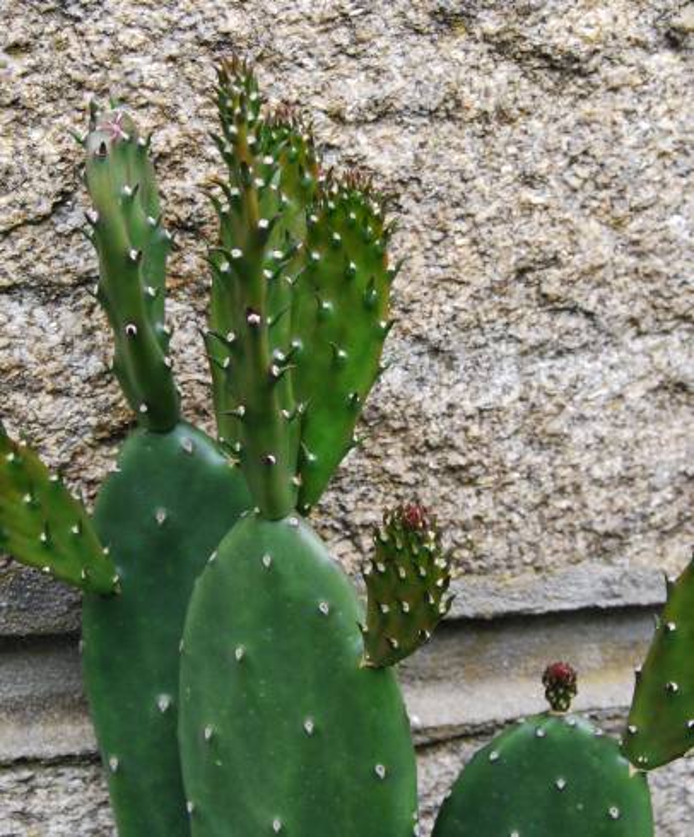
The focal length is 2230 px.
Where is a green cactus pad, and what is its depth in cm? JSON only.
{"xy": [337, 325], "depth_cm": 78.6}
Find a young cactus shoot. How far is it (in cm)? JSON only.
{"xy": [405, 586], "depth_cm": 74.1}
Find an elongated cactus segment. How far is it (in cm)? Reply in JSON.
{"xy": [293, 299], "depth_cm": 77.7}
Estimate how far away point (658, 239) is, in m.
0.91
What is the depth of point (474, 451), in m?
0.91
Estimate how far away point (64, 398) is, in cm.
85.7
